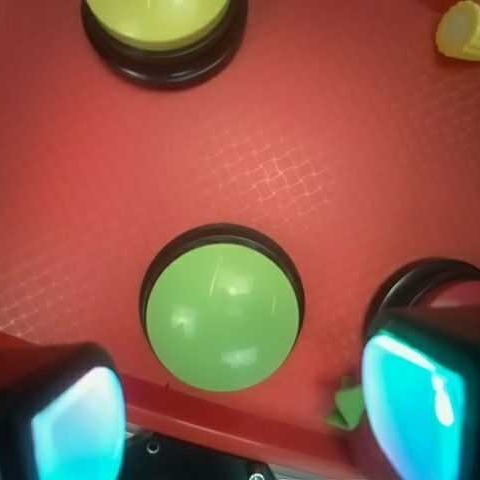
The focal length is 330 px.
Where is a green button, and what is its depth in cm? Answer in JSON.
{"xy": [222, 318], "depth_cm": 15.0}
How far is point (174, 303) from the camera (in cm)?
14.9
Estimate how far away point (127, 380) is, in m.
0.18
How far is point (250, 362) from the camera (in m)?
0.15
